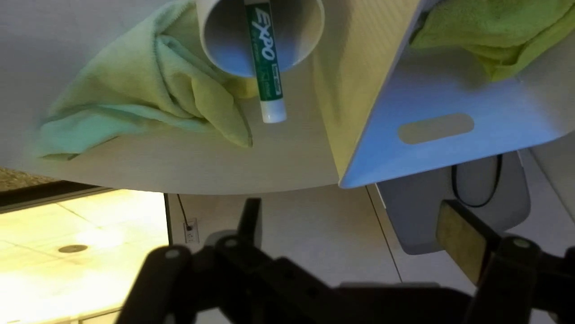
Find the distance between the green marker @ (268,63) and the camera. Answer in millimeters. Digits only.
226

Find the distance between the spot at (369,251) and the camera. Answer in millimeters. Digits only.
1642

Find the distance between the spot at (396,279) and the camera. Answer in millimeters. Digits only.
1580

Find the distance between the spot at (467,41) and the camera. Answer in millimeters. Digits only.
335

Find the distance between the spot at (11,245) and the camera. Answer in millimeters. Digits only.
2502

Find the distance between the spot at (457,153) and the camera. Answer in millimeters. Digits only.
404

